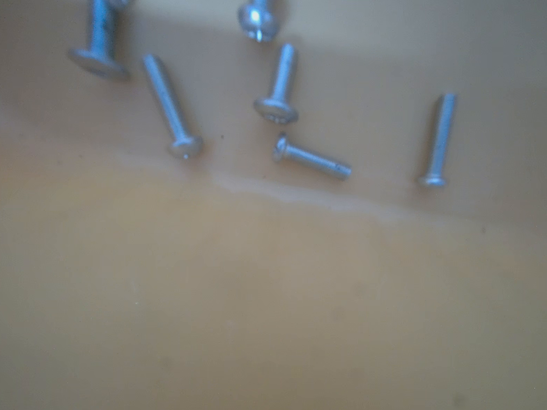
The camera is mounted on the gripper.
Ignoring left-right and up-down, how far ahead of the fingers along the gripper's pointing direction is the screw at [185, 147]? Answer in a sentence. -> The axial distance from the jaws to the screw at [185, 147] is 0.009 meters.
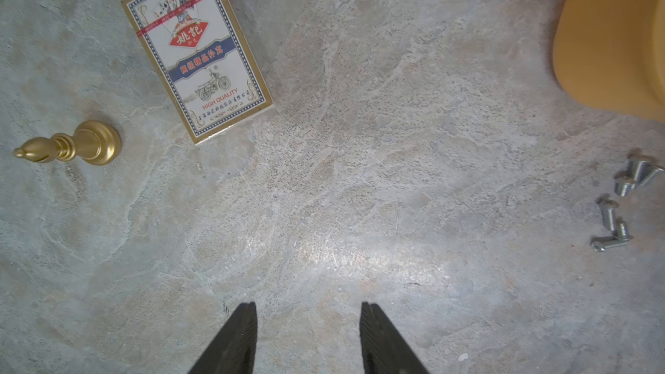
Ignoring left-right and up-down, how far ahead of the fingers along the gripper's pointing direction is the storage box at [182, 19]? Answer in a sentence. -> The axial distance from the jaws to the storage box at [182, 19] is 0.105 meters.
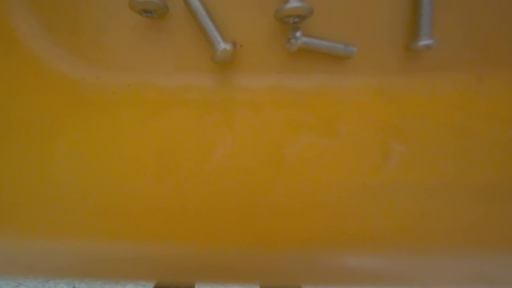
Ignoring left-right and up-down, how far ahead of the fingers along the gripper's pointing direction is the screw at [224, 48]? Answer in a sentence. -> The axial distance from the jaws to the screw at [224, 48] is 0.011 meters.
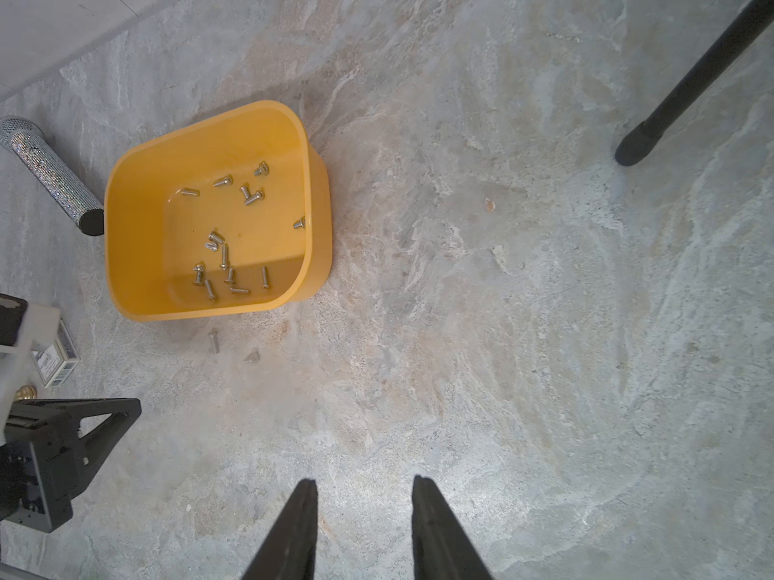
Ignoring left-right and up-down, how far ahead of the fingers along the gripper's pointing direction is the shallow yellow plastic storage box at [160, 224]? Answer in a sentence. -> The axial distance from the jaws to the shallow yellow plastic storage box at [160, 224] is 0.338 meters.
